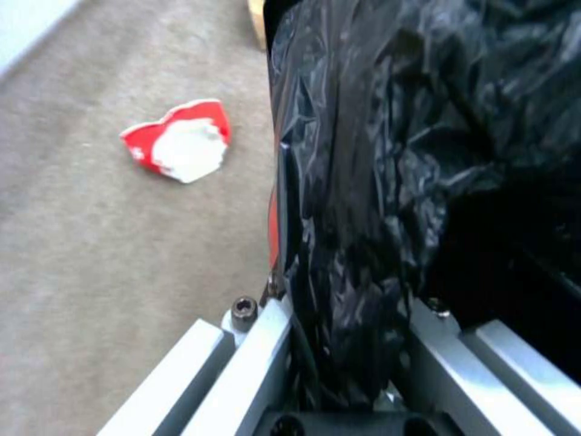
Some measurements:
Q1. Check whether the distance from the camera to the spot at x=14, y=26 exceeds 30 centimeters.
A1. Yes.

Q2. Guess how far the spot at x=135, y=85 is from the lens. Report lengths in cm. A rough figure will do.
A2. It's 52 centimeters away.

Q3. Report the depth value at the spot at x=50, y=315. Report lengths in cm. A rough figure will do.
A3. Looks like 34 centimeters.

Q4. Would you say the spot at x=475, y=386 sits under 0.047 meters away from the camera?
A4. No.

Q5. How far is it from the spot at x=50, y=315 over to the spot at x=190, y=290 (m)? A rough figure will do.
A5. About 0.16 meters, straight-line.

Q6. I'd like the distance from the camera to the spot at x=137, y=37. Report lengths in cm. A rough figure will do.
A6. It's about 57 centimeters away.

